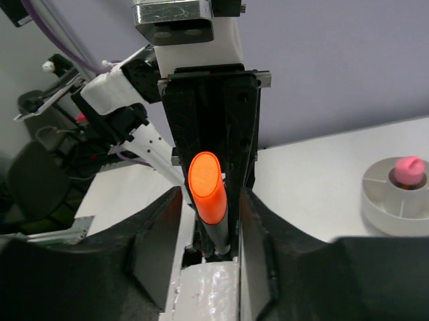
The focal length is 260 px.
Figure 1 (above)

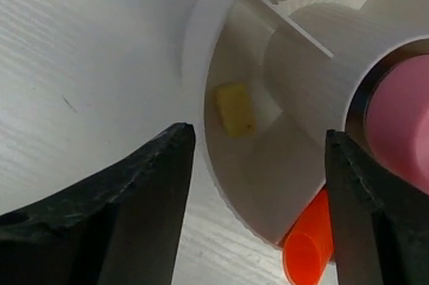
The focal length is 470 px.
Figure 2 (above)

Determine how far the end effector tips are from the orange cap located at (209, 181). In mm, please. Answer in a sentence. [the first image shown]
Distance from the claw tips to the orange cap located at (209, 181) is estimated at 28 mm.

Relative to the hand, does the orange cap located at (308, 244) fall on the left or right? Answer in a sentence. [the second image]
Relative to the end effector, the orange cap located at (308, 244) falls on the right.

